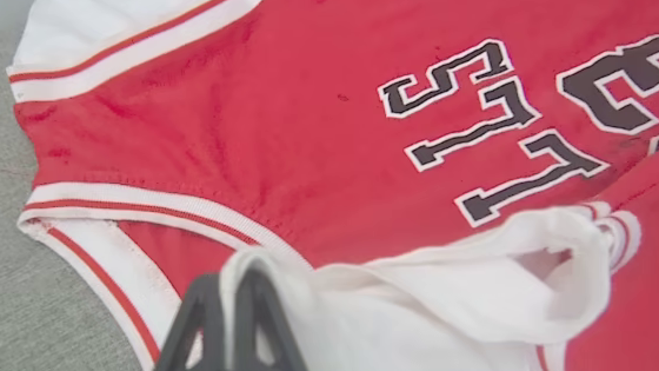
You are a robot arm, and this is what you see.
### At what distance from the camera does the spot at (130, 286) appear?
The depth is 20.4 cm.

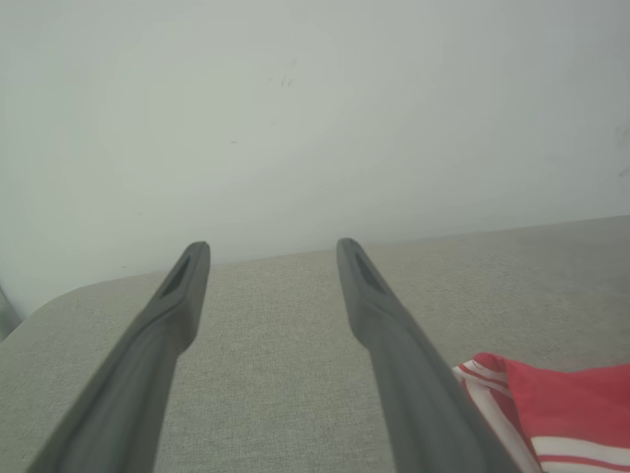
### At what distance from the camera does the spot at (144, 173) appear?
The depth is 58.3 cm.

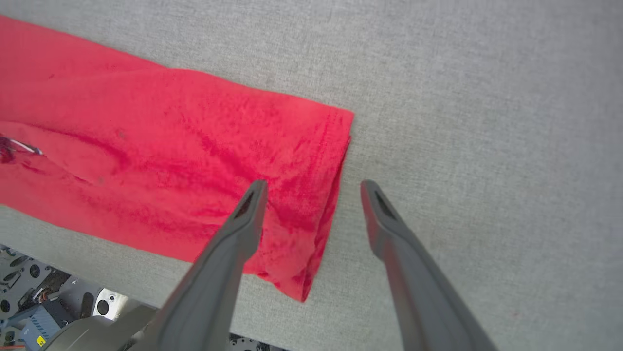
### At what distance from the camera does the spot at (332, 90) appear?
The depth is 17.1 cm.

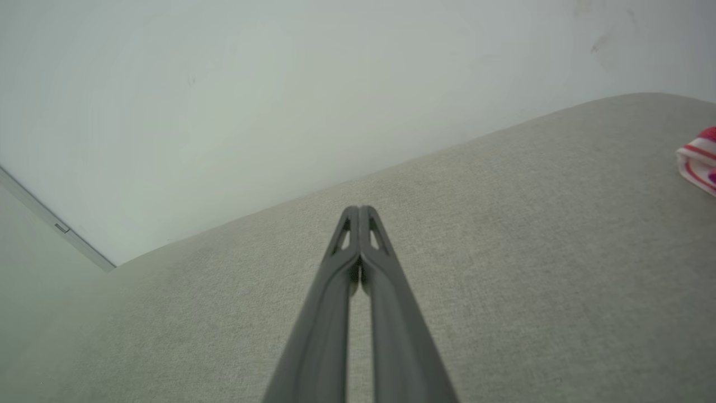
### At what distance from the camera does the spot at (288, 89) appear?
The depth is 55.3 cm.

